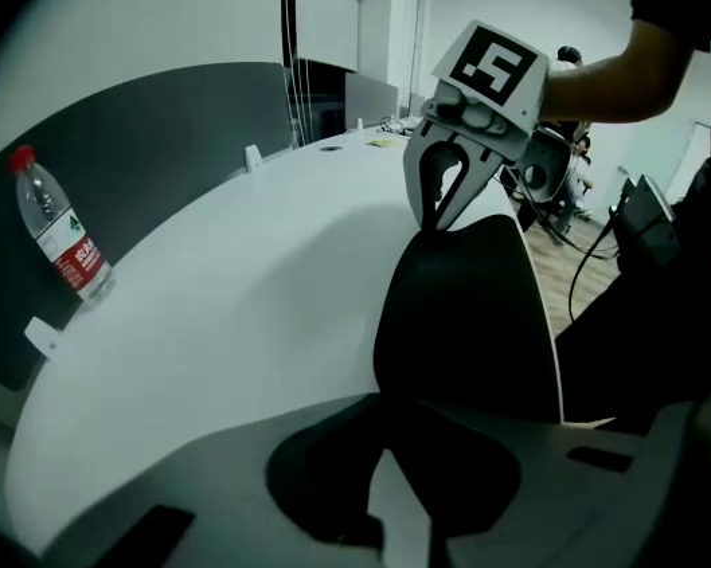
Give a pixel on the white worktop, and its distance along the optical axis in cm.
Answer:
(219, 335), 15.5 cm

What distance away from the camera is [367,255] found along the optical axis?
21.0cm

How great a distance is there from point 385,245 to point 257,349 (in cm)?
16.2

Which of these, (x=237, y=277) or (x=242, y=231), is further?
(x=242, y=231)

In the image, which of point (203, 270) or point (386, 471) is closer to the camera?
point (386, 471)

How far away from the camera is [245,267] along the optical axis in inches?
8.14

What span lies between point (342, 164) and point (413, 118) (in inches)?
51.01

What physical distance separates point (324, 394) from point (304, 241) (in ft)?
0.553

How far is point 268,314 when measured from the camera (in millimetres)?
166

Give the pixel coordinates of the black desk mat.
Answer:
(469, 324)

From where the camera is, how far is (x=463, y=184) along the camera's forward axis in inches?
6.46

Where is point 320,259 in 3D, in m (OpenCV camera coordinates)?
(-0.036, -0.025, 0.208)

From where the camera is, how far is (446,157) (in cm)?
19.1

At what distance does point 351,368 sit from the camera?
133 mm

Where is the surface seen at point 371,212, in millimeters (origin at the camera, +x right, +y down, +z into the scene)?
(21, -99, 270)

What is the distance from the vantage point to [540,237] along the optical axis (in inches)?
61.49

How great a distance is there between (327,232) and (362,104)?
95.5 centimetres

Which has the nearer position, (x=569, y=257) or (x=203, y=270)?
(x=203, y=270)

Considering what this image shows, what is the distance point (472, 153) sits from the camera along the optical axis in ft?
0.487
